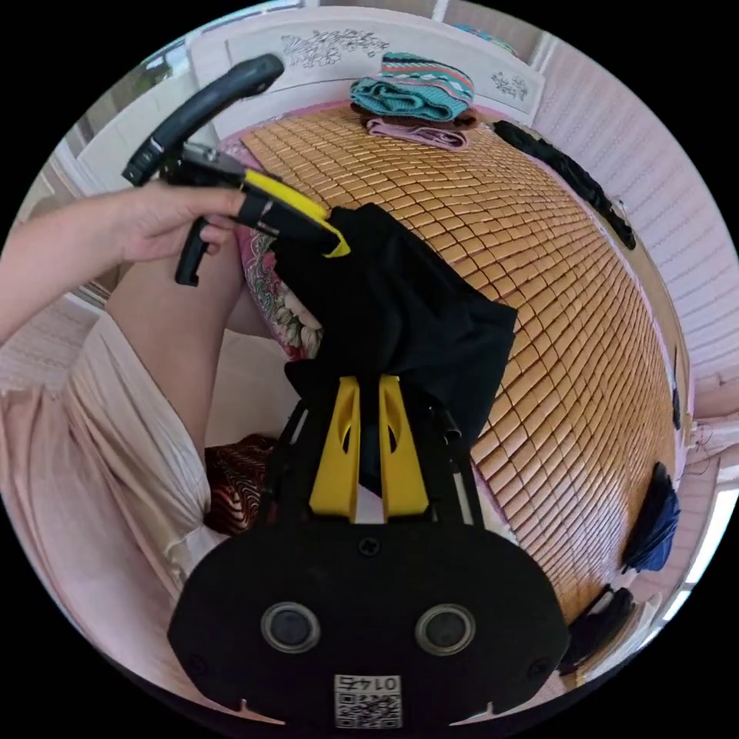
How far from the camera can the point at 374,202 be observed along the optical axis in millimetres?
203

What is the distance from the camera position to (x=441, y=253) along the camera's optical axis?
7.63 inches

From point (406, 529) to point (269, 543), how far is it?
0.036 metres

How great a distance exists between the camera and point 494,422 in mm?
169

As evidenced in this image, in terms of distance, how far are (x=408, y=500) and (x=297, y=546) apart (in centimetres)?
3.5

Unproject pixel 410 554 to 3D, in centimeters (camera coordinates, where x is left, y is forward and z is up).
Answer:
(-1.0, 4.1, -4.3)

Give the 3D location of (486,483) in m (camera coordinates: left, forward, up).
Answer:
(-0.102, 0.159, -0.093)

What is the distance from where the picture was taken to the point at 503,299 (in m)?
0.188

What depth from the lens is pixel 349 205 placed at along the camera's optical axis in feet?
0.657

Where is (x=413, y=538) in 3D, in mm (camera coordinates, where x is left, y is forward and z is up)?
(-11, 44, -40)

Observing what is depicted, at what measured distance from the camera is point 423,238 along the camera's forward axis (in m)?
0.198

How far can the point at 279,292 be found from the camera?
0.625 feet

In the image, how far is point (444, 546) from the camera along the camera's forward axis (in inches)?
1.65

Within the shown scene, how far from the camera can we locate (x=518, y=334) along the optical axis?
0.601 feet
